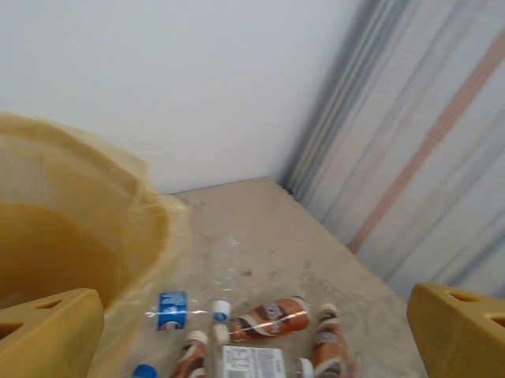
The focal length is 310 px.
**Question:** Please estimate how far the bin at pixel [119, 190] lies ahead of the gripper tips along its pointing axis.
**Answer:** 185 mm.

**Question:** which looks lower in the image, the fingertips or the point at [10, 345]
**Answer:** The point at [10, 345].

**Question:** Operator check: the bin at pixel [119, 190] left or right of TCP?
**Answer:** Left.

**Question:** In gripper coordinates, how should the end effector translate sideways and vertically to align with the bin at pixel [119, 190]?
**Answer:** Left by 123 mm, then down by 56 mm.

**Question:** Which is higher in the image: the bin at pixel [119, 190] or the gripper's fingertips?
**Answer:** The bin at pixel [119, 190].

